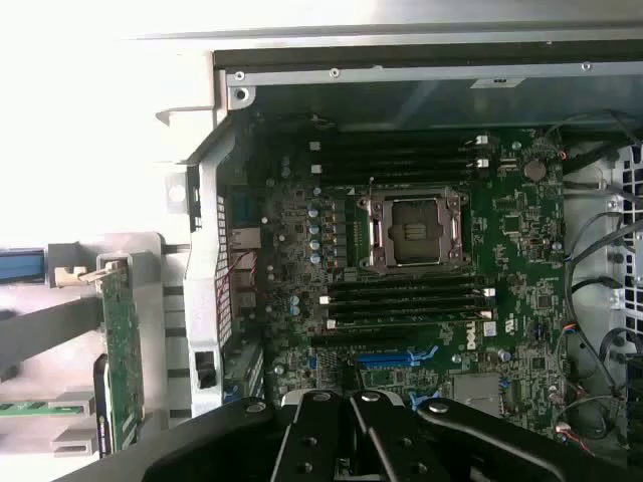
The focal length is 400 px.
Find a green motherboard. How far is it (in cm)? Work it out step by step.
Position in the image: (409, 266)
Edges: (238, 286), (562, 281)
Size in the image = sqrt((562 - 238)^2 + (286 - 281)^2) = 324 px
Real size: about 29.9 cm
Depth = focal length * real size / size in the image = 400 * 29.9 / 324 = 36.9 cm
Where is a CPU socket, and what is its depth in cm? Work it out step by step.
Position in the image: (414, 223)
Edges: (369, 232), (460, 229)
Size in the image = sqrt((460 - 369)^2 + (232 - 229)^2) = 91 px
Real size: about 8.4 cm
Depth = focal length * real size / size in the image = 400 * 8.4 / 91 = 36.9 cm
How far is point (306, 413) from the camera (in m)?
0.10
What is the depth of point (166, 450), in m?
0.08
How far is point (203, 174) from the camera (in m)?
0.22
